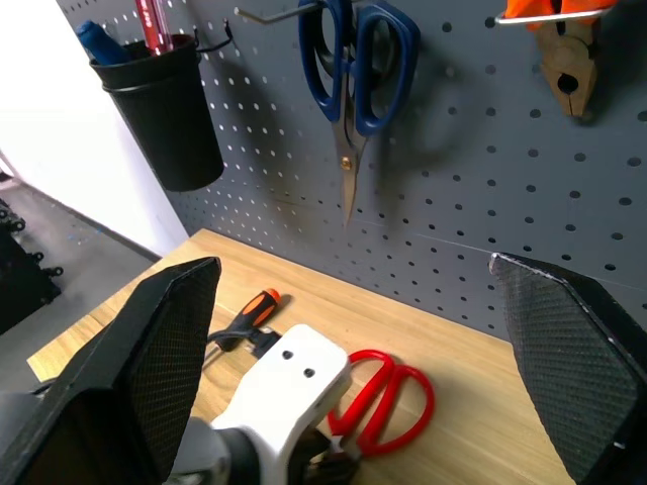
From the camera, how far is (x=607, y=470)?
0.07 meters

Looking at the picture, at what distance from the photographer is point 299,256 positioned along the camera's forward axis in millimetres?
499

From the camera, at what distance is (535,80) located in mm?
205

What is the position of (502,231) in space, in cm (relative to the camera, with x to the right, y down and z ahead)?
(13.1, -0.7, 27.9)

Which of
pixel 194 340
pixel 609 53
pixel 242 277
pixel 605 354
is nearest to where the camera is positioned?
pixel 605 354

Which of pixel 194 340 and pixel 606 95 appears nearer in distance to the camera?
pixel 194 340

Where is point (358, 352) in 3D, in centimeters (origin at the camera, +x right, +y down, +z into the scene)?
(3.8, 10.3, 37.0)

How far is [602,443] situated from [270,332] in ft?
1.14

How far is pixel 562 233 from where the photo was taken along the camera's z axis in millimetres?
251

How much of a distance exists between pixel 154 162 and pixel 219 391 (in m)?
0.23

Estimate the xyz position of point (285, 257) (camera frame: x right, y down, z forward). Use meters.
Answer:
(-0.042, 0.021, 0.526)

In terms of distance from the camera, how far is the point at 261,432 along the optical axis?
21.0 cm

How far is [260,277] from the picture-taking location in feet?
1.65

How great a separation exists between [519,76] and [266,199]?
315mm

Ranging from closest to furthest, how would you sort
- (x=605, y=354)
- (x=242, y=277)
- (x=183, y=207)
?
1. (x=605, y=354)
2. (x=242, y=277)
3. (x=183, y=207)

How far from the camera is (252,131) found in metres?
0.40

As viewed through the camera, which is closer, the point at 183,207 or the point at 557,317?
the point at 557,317

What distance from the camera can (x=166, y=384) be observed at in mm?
71

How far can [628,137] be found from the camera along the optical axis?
19.5 centimetres

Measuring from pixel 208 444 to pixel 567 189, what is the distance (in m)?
0.24

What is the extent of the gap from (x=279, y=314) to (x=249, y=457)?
0.806 feet

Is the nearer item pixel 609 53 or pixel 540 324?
pixel 540 324

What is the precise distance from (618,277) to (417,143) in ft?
0.50
